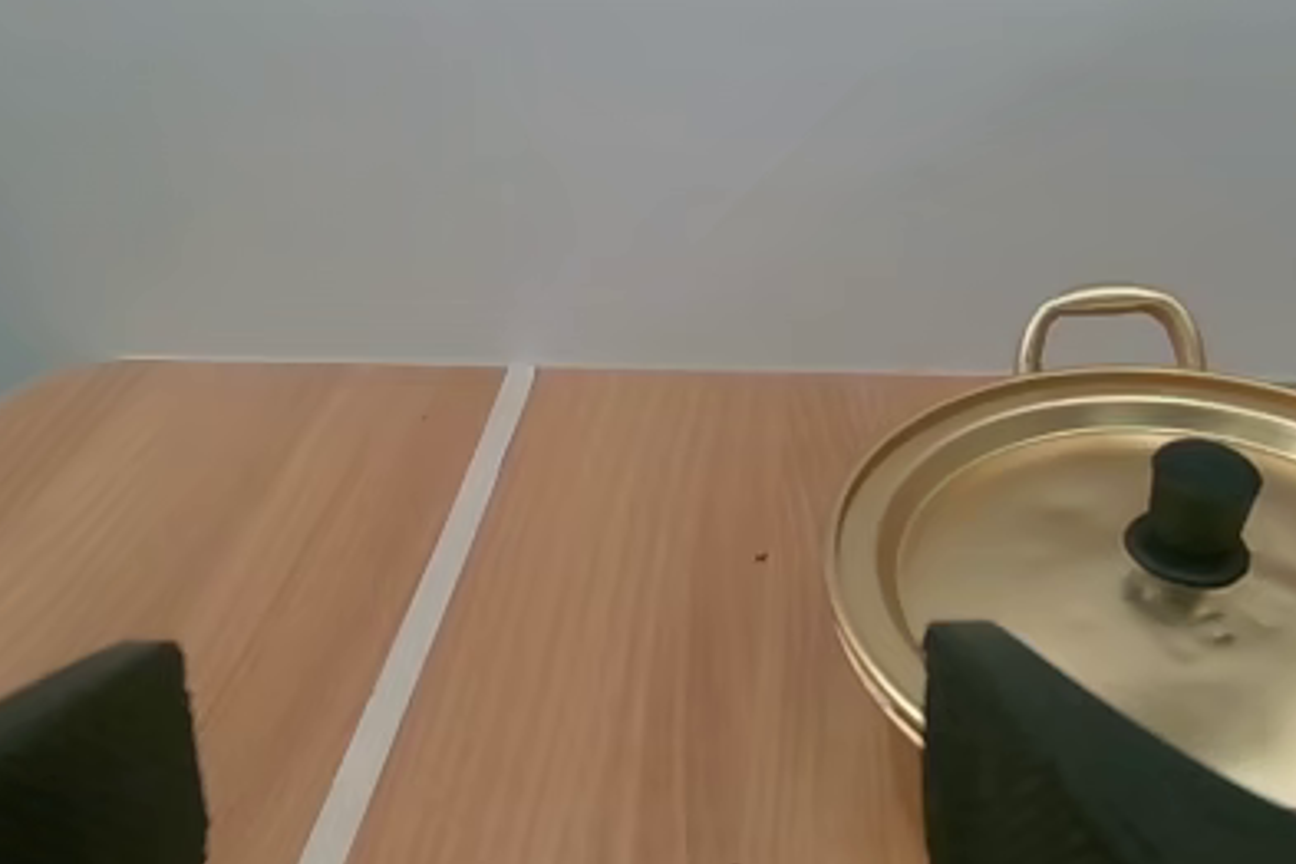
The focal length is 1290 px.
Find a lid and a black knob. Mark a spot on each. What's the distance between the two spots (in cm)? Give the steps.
Lid: pixel (1267, 572), depth ≈ 29.1 cm
Black knob: pixel (1202, 489), depth ≈ 28.3 cm
Difference in the image plane ≈ 2.7 cm
Depth difference = 29.1 - 28.3 = 0.8 cm
Total distance = √(difference in the image plane² + depth difference²) = √(2.7² + 0.8²) = 2.8 cm
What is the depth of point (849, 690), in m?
0.376
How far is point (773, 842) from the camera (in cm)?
33.1
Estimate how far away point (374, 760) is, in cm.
36.1
